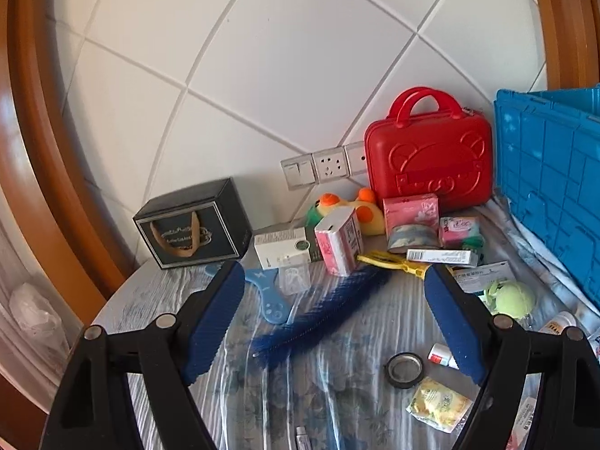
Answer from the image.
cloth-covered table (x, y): column 351, row 396
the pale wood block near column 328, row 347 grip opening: no pale wood block in view
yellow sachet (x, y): column 439, row 403
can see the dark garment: false
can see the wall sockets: true
